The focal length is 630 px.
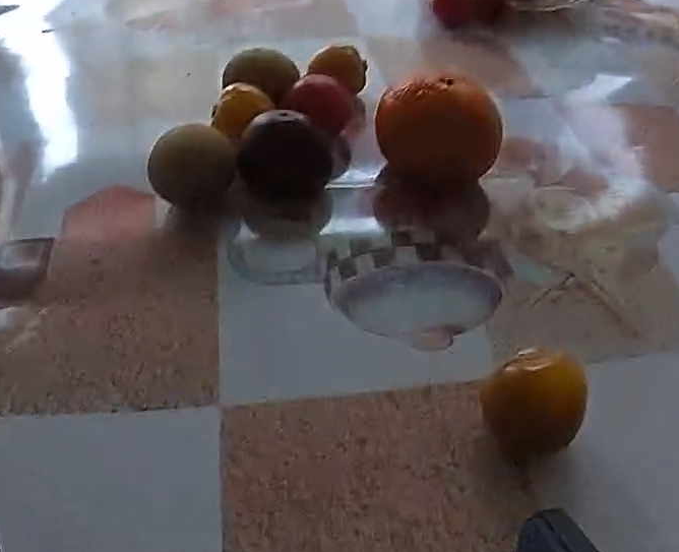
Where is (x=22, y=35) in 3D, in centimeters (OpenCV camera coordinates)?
(-17.4, -14.2, 30.6)

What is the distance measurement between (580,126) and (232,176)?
0.456 ft

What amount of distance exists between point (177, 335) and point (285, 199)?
59mm

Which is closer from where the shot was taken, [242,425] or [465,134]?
[242,425]

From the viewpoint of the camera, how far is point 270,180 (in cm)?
18.3

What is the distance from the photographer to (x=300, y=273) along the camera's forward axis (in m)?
0.17

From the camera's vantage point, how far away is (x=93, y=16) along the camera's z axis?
0.31 m

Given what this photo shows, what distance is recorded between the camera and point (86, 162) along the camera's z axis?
0.683 ft

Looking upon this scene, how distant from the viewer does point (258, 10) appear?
30.8 cm

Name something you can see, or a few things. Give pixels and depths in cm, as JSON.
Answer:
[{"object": "small orange fruit", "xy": [536, 402], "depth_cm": 12.2}, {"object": "greenish fruit", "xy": [189, 162], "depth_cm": 17.5}]

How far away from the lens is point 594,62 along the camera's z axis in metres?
0.28

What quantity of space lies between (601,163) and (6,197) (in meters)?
0.21

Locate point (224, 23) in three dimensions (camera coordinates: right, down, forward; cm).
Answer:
(-5.5, -12.8, 29.5)

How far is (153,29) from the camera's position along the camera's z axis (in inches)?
11.52

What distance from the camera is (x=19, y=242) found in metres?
0.18

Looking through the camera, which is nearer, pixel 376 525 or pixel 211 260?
pixel 376 525

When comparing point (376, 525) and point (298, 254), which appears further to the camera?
point (298, 254)

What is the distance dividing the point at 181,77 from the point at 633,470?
224mm
